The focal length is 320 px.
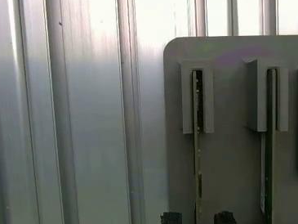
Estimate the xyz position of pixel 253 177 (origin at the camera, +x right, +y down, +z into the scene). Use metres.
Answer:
(0.058, 0.037, 0.174)

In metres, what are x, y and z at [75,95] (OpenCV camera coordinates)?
(-0.041, -0.009, 0.189)

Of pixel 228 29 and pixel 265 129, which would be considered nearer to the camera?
pixel 265 129

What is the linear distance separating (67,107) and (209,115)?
0.08 m

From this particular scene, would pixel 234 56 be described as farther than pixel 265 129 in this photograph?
Yes

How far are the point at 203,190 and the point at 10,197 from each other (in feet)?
0.37

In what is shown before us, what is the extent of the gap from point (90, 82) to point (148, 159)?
0.180 feet

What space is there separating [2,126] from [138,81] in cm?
8.3

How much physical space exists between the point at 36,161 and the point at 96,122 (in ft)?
0.14

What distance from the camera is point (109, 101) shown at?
0.19 metres

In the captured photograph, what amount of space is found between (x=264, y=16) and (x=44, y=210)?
17.0cm

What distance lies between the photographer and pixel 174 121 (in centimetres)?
17.8

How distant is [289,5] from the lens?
0.18 m

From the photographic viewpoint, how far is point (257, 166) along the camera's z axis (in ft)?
0.57

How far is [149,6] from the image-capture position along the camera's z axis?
0.599 feet

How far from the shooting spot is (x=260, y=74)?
15.1 cm

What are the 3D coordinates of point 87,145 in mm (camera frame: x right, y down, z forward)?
(-35, 19, 190)

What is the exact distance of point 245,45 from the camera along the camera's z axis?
0.565 feet

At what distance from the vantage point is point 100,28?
0.611ft

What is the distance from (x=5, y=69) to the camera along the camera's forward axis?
0.629 feet
